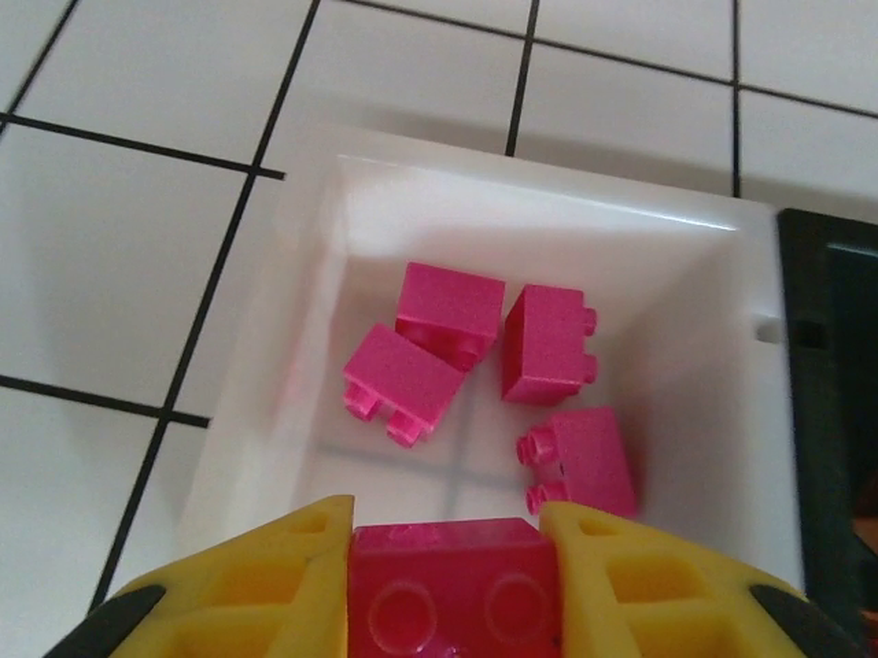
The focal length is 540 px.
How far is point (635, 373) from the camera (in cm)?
17.9
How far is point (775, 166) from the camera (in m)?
0.239
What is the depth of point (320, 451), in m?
0.180
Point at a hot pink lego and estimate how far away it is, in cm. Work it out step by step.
Pixel: (453, 591)
Edges: (349, 588), (557, 588)
Size in pixels = 557 - 349 = 208 px
Physical size ≈ 2.9 cm
Distance = focal length · physical size / size in pixels = 540 · 2.9 / 208 = 7.5 cm
